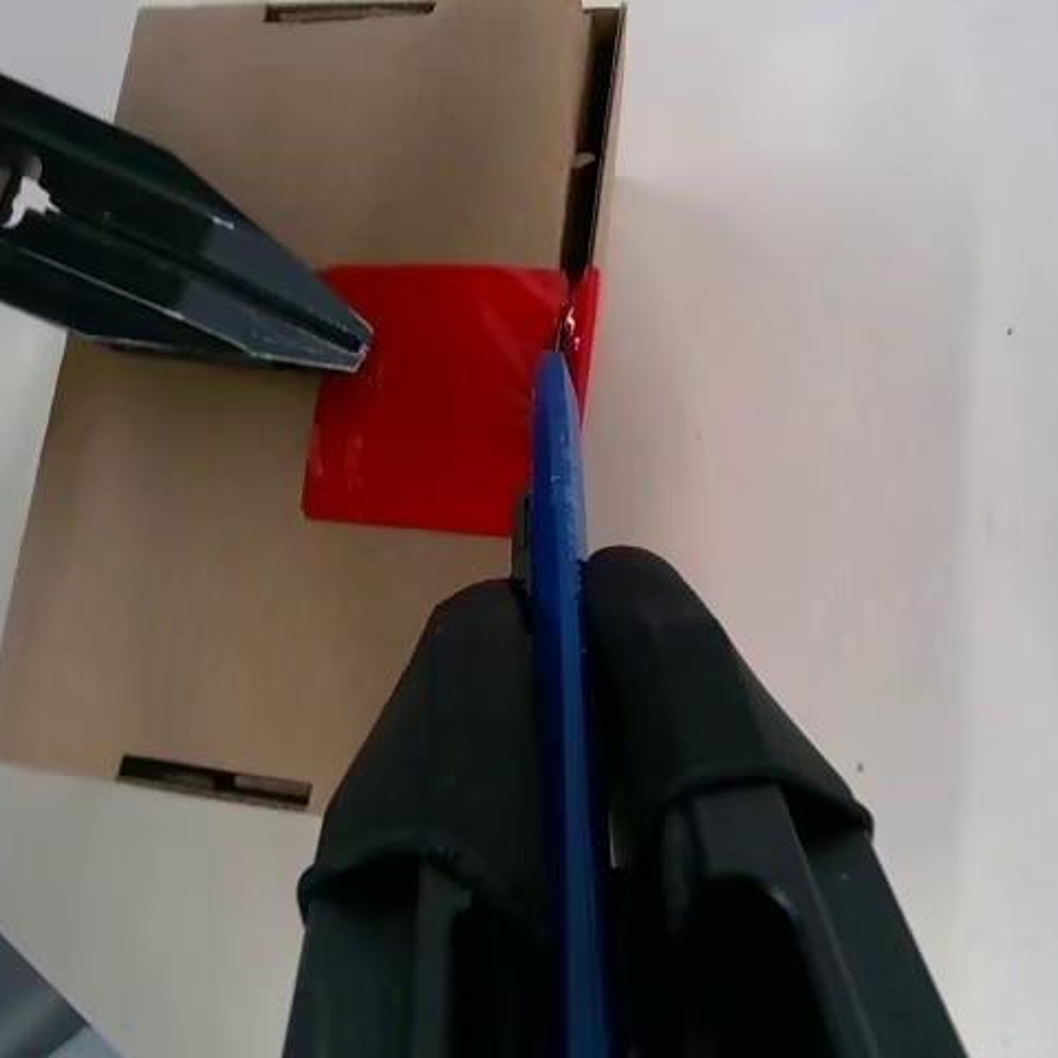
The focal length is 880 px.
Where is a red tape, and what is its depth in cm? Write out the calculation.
Location: (441, 400)
Edges: (439, 529), (464, 264)
Apparent size = √((464 - 439)² + (529 - 264)²) = 266 px
True size ≈ 4.1 cm
Distance from the camera = focal length × true size / apparent size = 880 × 4.1 / 266 = 13.6 cm
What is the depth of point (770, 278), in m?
0.199
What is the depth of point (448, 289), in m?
0.133
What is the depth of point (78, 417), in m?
0.143
